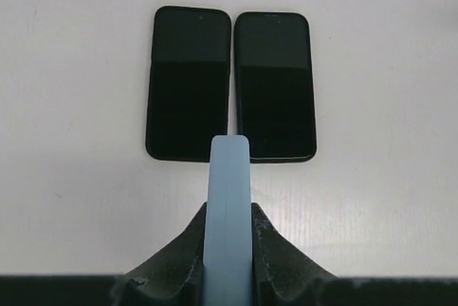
- real length of the phone at (191, 37)? (in cm) A rough figure will do. Don't use digits.
- fifteen centimetres
- Jaw opening for the phone at (191, 37)? (in cm) A rough figure will do. Don't use digits.
- seven centimetres
